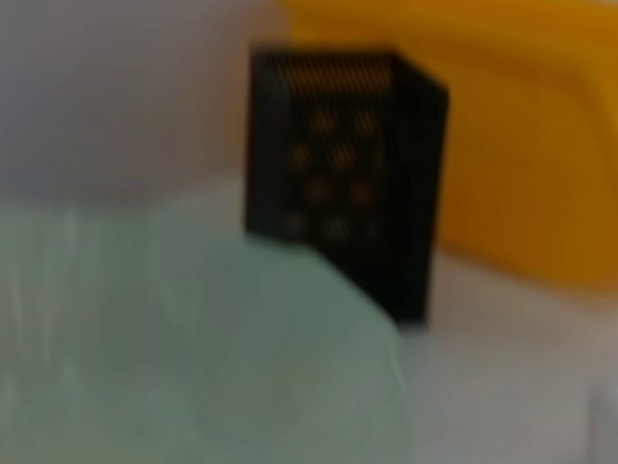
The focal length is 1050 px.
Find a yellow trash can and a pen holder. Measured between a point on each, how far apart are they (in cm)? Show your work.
Yellow trash can: at (561, 140), depth ≈ 49.5 cm
Pen holder: at (340, 173), depth ≈ 44.3 cm
Difference across the image ≈ 10.8 cm
Depth difference = 49.5 − 44.3 = 5.2 cm
Total distance = √(difference across the image² + depth difference²) = √(10.8² + 5.2²) = 12.0 cm
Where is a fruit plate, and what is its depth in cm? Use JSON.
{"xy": [285, 313], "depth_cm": 39.3}
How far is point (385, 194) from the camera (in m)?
0.453
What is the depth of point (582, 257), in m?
0.505
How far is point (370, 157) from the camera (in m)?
0.445
